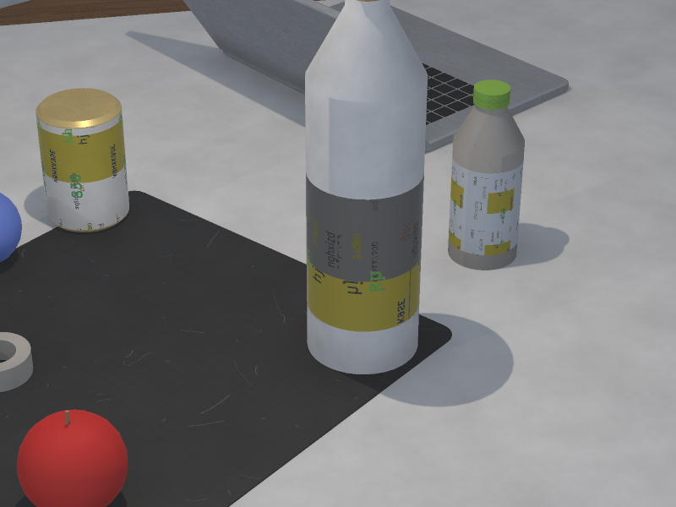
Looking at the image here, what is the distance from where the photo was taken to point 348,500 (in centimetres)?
106.6

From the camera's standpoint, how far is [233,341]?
1.227 meters

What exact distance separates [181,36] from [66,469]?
829 mm

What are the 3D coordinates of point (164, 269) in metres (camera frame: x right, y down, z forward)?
(-0.148, 0.014, 1.318)

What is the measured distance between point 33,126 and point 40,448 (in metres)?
0.604

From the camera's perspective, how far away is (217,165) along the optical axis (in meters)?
1.481

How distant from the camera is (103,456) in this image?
1018 mm

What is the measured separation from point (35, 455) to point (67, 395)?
15.4cm

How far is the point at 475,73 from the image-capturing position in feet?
5.351

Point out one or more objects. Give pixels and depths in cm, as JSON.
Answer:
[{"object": "bottle", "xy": [486, 182], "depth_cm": 127.6}]

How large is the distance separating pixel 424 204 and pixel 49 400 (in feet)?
1.389

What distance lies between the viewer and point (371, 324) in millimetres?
1166

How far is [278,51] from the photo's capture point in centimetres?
155.6

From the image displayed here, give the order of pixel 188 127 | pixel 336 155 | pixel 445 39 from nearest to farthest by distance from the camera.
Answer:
pixel 336 155 < pixel 188 127 < pixel 445 39

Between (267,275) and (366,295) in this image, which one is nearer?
(366,295)

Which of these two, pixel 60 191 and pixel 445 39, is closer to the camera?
pixel 60 191

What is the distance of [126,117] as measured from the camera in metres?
1.569

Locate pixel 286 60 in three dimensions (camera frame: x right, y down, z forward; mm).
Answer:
(-53, -196, 1562)
